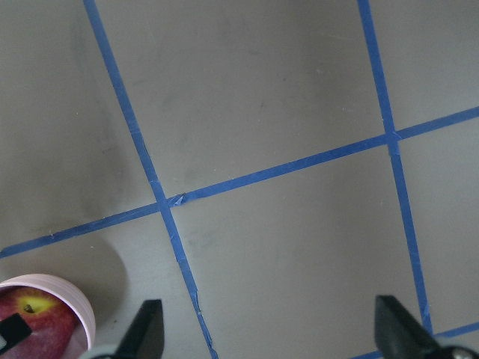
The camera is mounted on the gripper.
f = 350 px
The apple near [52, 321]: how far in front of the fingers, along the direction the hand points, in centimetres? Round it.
15 centimetres.

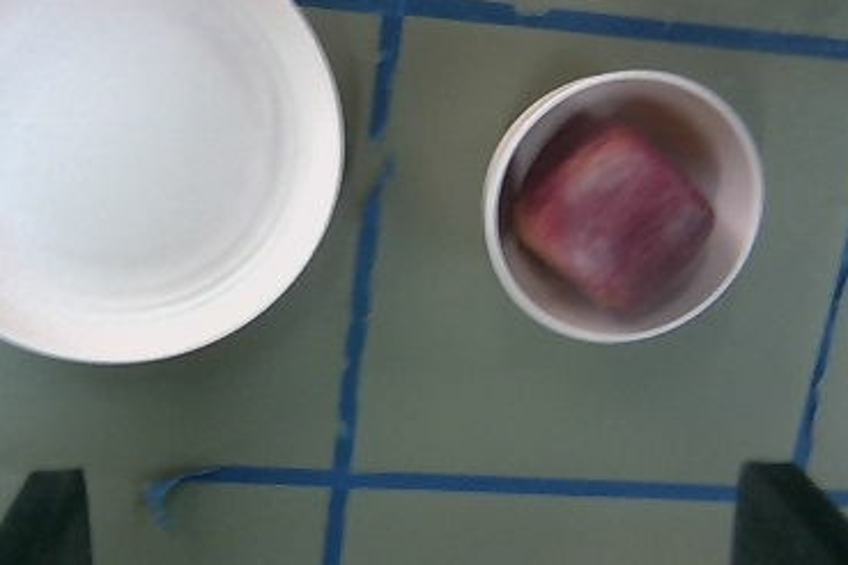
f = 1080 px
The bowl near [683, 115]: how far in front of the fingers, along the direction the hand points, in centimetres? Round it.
32 centimetres.

